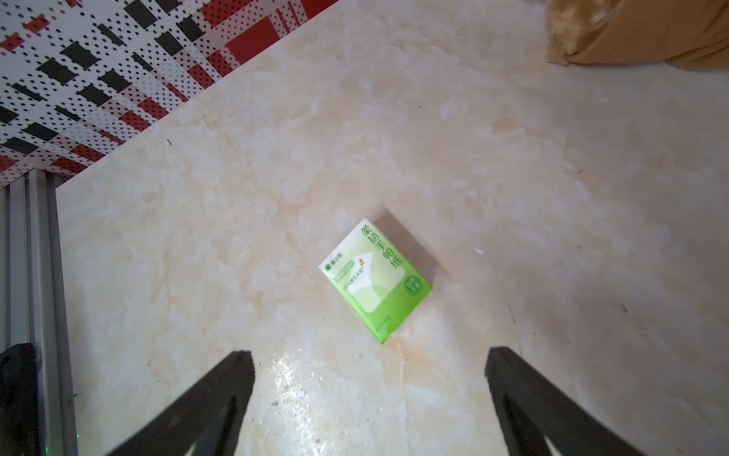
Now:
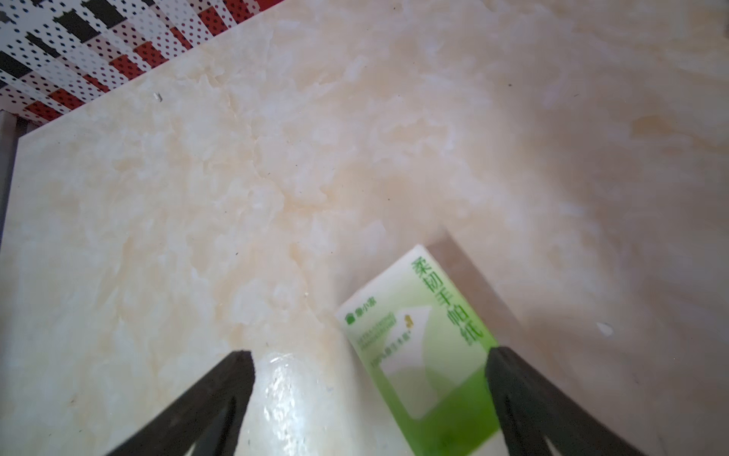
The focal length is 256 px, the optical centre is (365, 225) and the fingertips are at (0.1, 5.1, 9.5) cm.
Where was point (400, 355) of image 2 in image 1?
[358, 281]
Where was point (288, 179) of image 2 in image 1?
[278, 190]
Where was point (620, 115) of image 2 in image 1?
[485, 119]
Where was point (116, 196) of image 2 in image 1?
[149, 221]
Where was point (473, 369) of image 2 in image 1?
[398, 280]
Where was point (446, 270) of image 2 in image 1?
[384, 231]
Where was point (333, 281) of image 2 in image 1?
[317, 252]
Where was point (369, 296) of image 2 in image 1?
[337, 252]
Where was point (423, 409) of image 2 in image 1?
[373, 306]
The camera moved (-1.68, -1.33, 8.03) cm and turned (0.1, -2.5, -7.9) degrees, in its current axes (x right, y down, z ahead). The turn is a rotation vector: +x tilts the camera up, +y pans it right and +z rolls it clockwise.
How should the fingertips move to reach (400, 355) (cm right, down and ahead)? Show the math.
In image 1: (358, 281)
Lens distortion: small
Without the rotation = (358, 281) rotated by (-0.1, 2.5, 7.9) degrees = (361, 281)
Parallax in y = 281 - 355 = -74 px
Pixels from centre = 281 - 225 = 56 px
Depth = (focal length · move down - pixels from centre · move ahead) / parallax = (256 · (-1.33) - 56 · 8.03) / (-74) = (-340.48 - 449.68) / (-74) = -790.16 / (-74) = 10.7 cm
Right of the camera ≈ 1.5 cm
Down from the camera ≈ 5.1 cm
From the fingertips = (right, down, depth) - fingertips = (1.5, 5.1, 10.7) - (0.1, 5.1, 9.5) = (1.4, 0.0, 1.2) cm
Between the fingers? maybe
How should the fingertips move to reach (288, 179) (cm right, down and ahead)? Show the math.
In image 1: (278, 190)
Lens distortion: small
Without the rotation = (278, 190) rotated by (-0.1, 2.5, 7.9) degrees = (296, 180)
Parallax in x = 296 - 288 = 8 px, too small to triangulate
Depth by eye ≈ 18.2 cm
Right of the camera ≈ -5.4 cm
Down from the camera ≈ -3.1 cm
From the fingertips = (right, down, depth) - fingertips = (-5.4, -3.1, 18.2) - (0.1, 5.1, 9.5) = (-5.5, -8.2, 8.7) cm
Between the fingers? no
